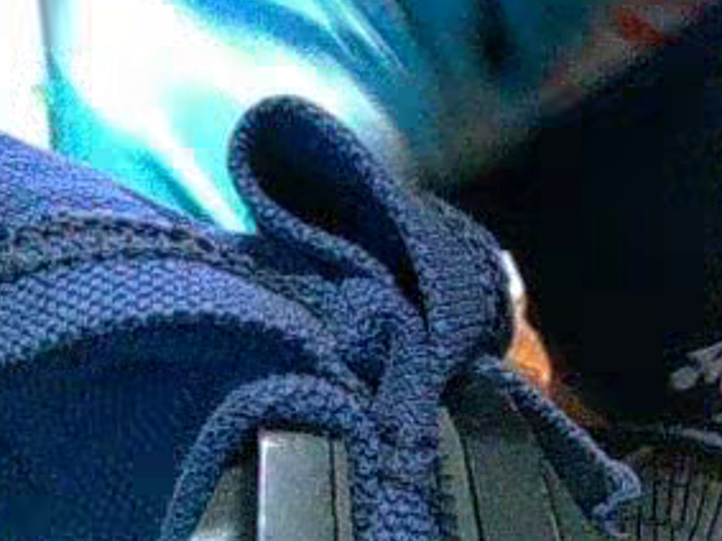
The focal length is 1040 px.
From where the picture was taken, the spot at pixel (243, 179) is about 9.9 centimetres away.
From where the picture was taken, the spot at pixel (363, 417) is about 8.4 centimetres away.
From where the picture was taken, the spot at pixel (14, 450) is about 10.3 centimetres away.
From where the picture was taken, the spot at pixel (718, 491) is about 55.6 centimetres away.
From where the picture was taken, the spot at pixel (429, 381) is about 8.9 centimetres away.
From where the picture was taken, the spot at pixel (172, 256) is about 9.4 centimetres away.
